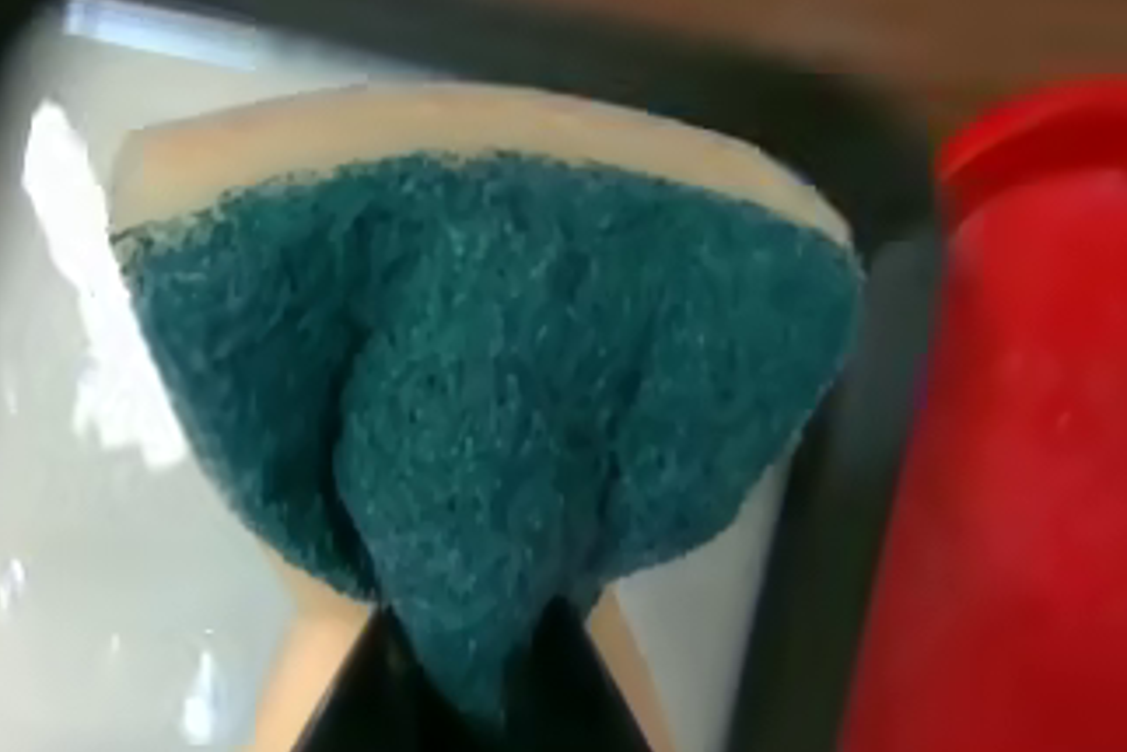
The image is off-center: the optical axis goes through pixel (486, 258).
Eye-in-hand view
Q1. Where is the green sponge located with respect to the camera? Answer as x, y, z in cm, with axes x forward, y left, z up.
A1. (7.8, -0.1, -0.6)

